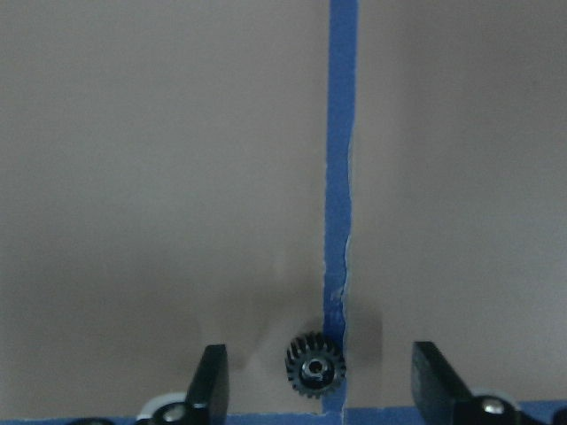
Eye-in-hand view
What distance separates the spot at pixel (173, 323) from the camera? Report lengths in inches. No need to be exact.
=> 6 in
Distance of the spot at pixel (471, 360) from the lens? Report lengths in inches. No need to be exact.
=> 6 in
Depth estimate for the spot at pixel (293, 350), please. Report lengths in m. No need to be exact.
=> 0.15 m
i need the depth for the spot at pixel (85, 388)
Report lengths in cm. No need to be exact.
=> 15 cm
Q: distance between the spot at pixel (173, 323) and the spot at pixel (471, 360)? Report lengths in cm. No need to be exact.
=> 12 cm
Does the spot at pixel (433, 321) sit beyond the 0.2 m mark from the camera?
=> No
